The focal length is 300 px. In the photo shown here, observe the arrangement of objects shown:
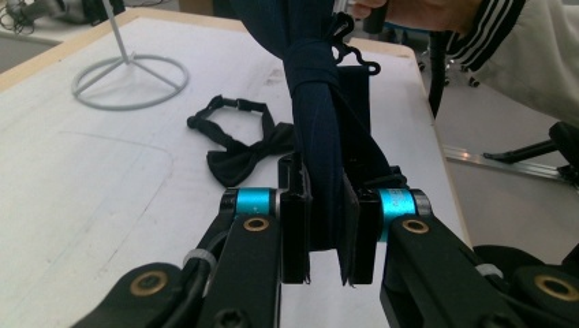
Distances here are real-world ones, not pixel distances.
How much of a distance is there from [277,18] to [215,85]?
1.036ft

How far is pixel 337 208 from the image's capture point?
0.288ft

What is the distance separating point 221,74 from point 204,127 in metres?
0.139

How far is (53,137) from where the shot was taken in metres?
0.295

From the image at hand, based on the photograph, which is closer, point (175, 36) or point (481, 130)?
point (175, 36)

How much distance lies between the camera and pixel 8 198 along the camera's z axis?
240 millimetres

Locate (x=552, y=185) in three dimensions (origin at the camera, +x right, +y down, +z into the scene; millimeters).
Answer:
(1179, 96, 1319)

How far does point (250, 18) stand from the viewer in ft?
0.333

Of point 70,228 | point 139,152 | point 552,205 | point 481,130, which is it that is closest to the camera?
point 70,228

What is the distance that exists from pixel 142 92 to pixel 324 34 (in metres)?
0.339

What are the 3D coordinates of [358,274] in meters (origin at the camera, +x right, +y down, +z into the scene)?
(0.019, 0.031, 0.082)

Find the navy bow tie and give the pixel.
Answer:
[318, 129]

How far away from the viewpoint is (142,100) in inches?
13.89

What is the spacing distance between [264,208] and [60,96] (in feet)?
1.261

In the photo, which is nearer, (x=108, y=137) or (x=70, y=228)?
(x=70, y=228)

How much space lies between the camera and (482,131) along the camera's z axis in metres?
1.584

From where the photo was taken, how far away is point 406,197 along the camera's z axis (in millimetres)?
82

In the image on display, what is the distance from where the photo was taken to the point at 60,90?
354 mm
